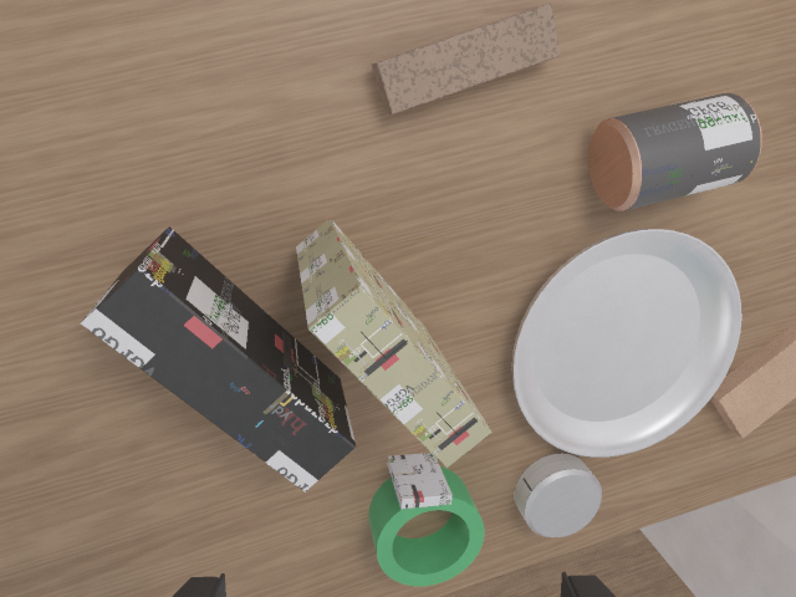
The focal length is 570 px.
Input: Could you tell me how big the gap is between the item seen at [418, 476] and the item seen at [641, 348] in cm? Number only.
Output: 9.4
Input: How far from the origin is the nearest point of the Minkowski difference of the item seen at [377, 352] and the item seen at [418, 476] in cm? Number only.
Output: 11.2
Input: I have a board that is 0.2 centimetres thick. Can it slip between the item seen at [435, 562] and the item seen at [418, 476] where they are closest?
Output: Yes.
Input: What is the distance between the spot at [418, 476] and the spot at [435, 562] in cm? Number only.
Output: 10.7
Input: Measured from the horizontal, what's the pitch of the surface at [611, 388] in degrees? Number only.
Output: 0
